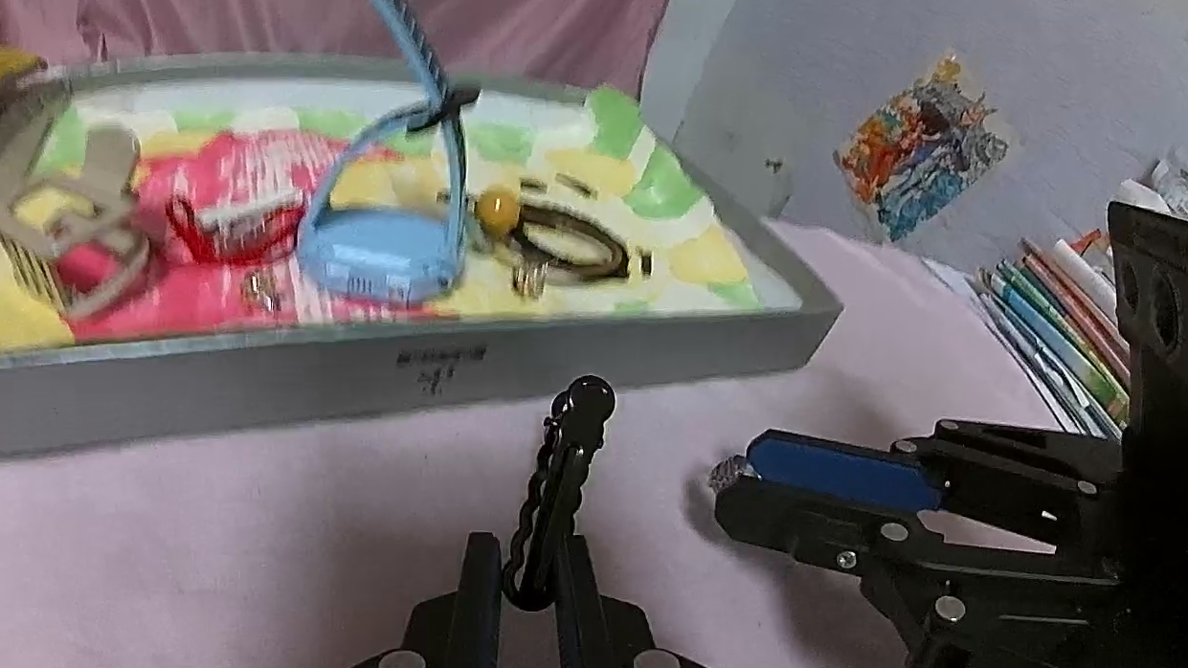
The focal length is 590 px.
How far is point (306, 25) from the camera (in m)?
0.97
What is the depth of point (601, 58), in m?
1.22
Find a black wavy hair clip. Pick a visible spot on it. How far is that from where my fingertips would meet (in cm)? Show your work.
Where the fingertips would meet: pixel (523, 556), depth ≈ 13.1 cm
Black wavy hair clip: pixel (560, 484), depth ≈ 13.3 cm
Ahead = object depth − fingertip depth = 13.3 − 13.1 = 0.2 cm
Right of the fingertips ≈ 0.8 cm
Down from the fingertips ≈ -1.6 cm
Total distance = √(ahead² + right² + down²) = √(0.2² + 0.8² + (-1.6)²) = 1.8 cm
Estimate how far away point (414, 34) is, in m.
0.14
